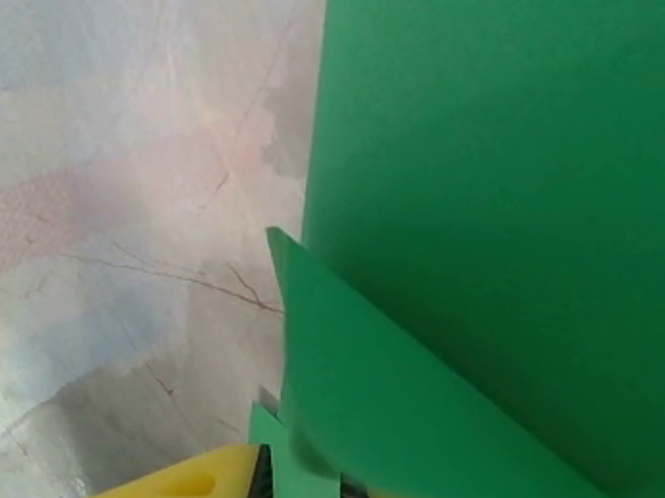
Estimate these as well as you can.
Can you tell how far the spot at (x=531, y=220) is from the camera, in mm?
65

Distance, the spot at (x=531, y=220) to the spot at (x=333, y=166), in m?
0.024

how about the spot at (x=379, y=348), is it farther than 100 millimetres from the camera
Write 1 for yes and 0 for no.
0

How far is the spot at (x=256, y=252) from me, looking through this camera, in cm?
9.7

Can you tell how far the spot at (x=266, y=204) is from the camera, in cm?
9.2

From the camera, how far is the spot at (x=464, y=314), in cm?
7.5

